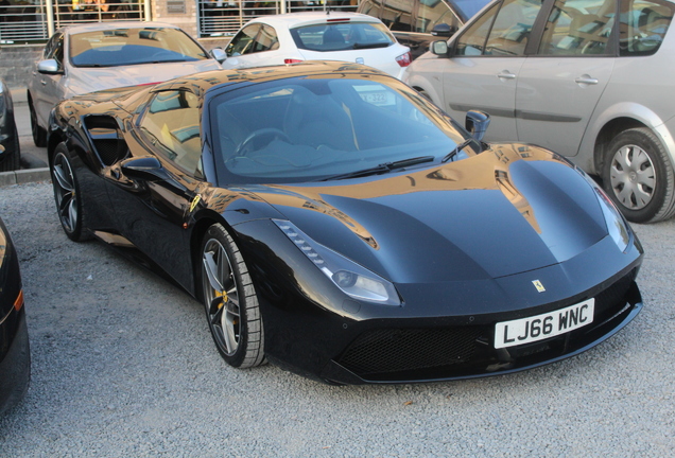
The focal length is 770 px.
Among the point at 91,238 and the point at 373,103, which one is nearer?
the point at 373,103

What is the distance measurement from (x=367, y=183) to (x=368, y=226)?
0.42m

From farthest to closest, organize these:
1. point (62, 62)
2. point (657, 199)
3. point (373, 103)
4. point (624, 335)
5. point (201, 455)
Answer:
point (62, 62), point (657, 199), point (373, 103), point (624, 335), point (201, 455)

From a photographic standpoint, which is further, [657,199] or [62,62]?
[62,62]

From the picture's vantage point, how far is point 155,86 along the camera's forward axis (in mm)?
5004

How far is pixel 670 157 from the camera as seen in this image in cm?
515

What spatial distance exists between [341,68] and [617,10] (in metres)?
2.35

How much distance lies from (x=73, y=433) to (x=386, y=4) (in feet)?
33.9

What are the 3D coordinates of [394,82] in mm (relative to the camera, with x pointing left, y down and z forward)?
(-343, -889, 4645)

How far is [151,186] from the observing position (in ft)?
13.5

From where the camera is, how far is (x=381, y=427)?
2.97 meters

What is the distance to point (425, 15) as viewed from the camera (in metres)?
11.6

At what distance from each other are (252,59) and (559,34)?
5169 mm

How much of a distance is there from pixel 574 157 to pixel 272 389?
11.8 ft

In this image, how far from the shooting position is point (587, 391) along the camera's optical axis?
3.16m

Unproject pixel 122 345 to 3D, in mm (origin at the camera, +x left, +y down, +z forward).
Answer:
(1074, 581, 3840)

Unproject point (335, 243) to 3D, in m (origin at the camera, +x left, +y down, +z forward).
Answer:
(0.01, 0.06, 3.12)

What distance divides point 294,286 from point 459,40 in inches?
182

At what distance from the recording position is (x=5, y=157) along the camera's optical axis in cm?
770

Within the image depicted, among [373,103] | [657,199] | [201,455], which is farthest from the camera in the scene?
[657,199]

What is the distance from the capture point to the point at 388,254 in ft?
10.1

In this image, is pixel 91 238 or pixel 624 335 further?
pixel 91 238

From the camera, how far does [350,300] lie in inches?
114
